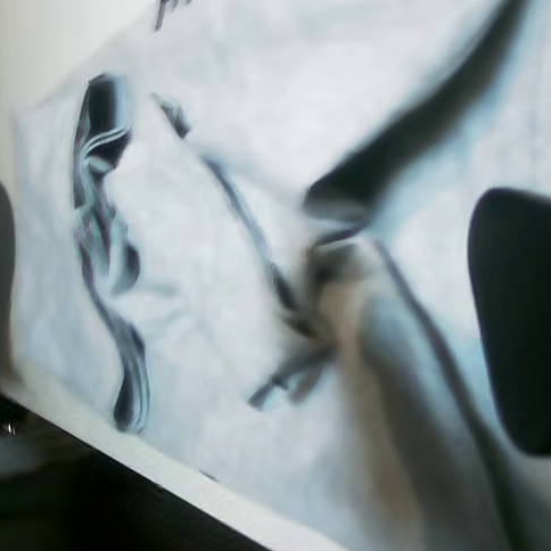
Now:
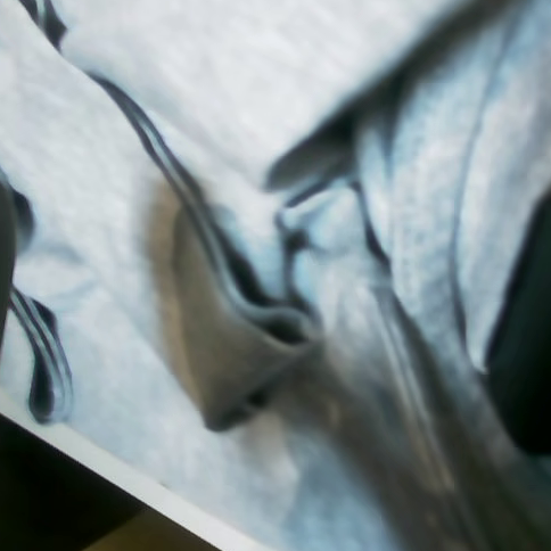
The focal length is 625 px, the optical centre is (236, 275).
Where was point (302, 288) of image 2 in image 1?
[325, 307]
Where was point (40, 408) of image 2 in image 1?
[121, 421]
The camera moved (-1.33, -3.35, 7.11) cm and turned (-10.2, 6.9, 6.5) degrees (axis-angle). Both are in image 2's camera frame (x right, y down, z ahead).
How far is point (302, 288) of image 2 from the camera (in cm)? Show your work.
Same point in image 1: (325, 307)
Lens distortion: small
Without the rotation = (325, 307) rotated by (10.2, -6.9, -6.5) degrees = (246, 190)
Parallax in y = 190 - 288 = -98 px
Pixels from centre = 190 - 275 = -85 px
Depth = (focal length * move down - pixels from centre * move ahead) / parallax = (625 * (-3.35) - (-85) * 7.11) / (-98) = (-2093.75 - (-604.35)) / (-98) = -1489.4 / (-98) = 15.2 cm
